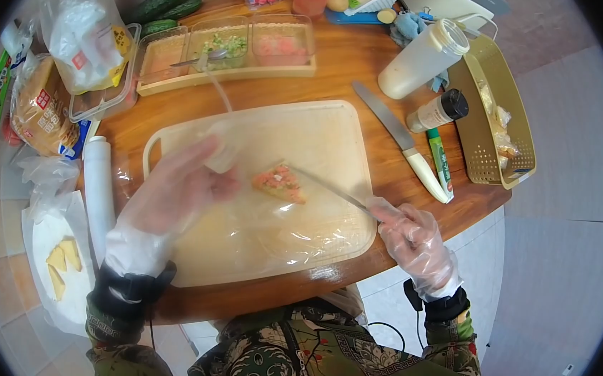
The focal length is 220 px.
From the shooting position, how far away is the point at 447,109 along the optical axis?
0.786 feet

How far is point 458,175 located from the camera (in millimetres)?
360

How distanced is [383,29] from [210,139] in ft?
1.33

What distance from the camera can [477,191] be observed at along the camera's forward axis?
368 millimetres

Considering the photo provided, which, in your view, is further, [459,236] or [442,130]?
[459,236]

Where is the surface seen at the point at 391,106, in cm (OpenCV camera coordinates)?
(15.6, -14.1, 34.1)

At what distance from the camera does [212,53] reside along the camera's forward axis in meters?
0.28

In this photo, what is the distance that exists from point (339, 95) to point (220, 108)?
0.18 meters

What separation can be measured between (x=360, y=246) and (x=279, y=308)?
0.17m

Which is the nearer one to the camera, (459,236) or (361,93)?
(361,93)

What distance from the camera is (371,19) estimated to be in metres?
0.32

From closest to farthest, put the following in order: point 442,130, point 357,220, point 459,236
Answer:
1. point 357,220
2. point 442,130
3. point 459,236

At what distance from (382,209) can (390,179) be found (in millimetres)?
86

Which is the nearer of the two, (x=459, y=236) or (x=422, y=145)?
(x=422, y=145)

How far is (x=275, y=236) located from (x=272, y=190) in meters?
0.07

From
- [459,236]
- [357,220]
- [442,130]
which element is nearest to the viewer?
[357,220]

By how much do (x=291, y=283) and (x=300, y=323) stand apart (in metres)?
0.06

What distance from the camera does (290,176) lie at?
285mm

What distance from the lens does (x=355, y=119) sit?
0.32m

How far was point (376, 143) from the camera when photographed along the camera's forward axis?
0.33 metres

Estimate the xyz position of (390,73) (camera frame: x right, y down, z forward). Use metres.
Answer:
(0.139, -0.180, 0.290)

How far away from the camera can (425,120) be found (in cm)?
28.9

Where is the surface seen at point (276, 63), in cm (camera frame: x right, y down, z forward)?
(-3.6, -18.7, 28.9)
